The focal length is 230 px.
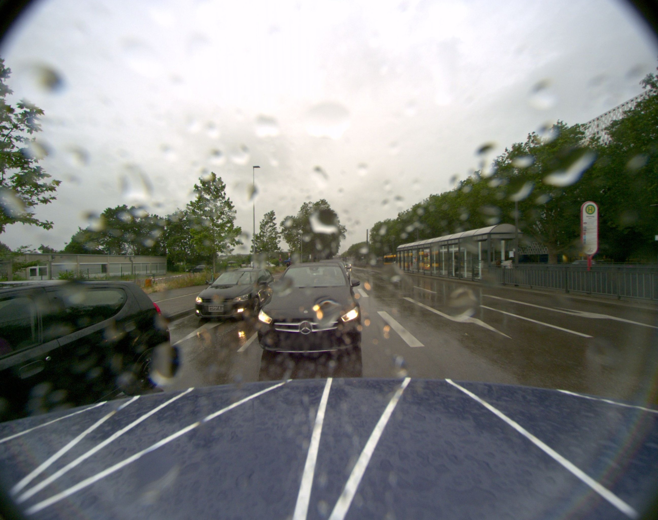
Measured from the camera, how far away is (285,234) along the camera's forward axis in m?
61.2

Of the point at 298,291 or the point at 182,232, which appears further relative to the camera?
the point at 182,232

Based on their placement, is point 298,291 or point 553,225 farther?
point 553,225

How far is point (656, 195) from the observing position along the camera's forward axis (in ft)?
61.4

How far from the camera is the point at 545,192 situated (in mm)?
31390

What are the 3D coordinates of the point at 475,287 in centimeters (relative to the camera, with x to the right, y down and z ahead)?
(763, 129, 1211)

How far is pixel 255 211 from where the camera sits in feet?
84.4

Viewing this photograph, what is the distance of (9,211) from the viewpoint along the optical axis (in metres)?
6.76

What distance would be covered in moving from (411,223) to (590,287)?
59.3 m

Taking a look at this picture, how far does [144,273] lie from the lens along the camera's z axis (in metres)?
49.0

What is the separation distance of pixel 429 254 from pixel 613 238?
42.0 m

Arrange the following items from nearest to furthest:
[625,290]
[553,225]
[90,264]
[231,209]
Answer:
1. [625,290]
2. [231,209]
3. [553,225]
4. [90,264]

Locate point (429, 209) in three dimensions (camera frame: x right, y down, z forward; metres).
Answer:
(25.56, -13.82, 59.78)

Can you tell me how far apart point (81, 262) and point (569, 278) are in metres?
55.3

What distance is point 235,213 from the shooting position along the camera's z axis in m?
19.4

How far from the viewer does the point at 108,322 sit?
2758 millimetres

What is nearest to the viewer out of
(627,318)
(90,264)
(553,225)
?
(627,318)

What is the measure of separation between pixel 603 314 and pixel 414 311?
489 cm

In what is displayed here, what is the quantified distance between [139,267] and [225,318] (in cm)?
5535

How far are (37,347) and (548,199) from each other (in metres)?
41.5

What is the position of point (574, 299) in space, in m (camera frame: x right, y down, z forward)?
(8.08, 1.22, 7.64)

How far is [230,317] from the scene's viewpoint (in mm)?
6048

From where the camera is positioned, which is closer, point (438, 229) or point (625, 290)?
point (625, 290)
